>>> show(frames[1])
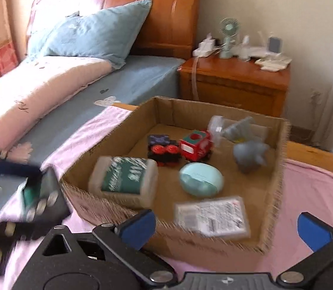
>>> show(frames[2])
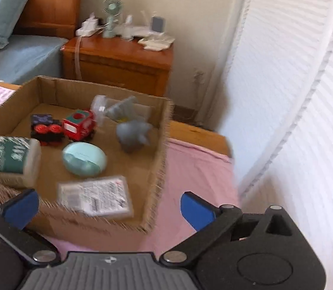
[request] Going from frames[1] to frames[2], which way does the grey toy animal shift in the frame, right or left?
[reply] left
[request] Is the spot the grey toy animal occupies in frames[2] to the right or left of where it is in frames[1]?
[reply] left
